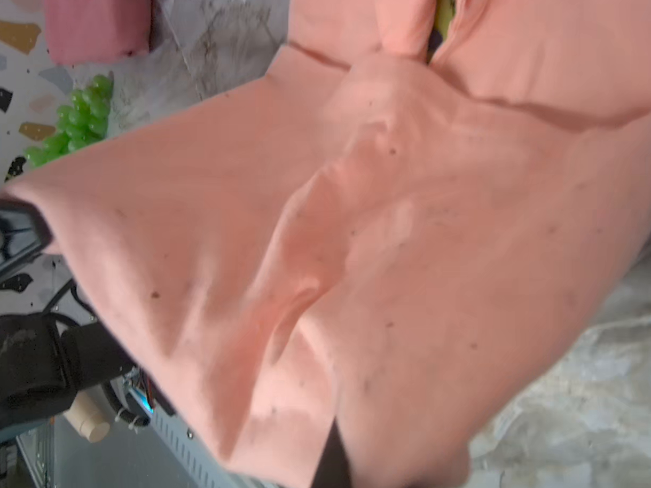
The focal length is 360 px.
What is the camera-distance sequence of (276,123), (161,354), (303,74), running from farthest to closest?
(303,74) → (276,123) → (161,354)

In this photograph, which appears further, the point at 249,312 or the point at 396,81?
the point at 396,81

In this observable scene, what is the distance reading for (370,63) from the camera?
0.178 meters

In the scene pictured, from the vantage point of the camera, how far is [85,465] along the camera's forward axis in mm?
621

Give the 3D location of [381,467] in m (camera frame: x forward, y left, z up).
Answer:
(0.071, -0.011, -0.040)

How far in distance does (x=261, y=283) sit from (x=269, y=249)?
0.042 ft

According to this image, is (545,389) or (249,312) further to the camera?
(545,389)

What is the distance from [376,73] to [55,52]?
17.85 inches

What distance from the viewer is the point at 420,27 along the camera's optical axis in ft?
0.537

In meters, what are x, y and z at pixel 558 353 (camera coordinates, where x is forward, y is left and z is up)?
(0.091, -0.062, -0.027)

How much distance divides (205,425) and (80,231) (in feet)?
0.265

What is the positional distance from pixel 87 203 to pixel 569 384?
0.712 feet

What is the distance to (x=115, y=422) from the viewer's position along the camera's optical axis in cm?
52.5

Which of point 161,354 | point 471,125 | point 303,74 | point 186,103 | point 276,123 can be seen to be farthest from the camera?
point 186,103

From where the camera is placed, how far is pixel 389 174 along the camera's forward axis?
153 millimetres

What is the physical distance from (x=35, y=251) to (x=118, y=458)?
1.572ft

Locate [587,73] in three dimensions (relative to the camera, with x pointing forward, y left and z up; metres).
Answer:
(0.127, -0.104, 0.063)

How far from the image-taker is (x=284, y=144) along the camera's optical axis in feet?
0.618

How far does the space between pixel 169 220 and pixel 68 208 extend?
0.036 m

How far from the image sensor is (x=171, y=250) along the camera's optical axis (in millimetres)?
143

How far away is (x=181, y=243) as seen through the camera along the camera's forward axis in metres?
0.146

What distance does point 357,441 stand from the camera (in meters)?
0.073

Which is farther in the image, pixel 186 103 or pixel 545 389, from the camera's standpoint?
pixel 186 103
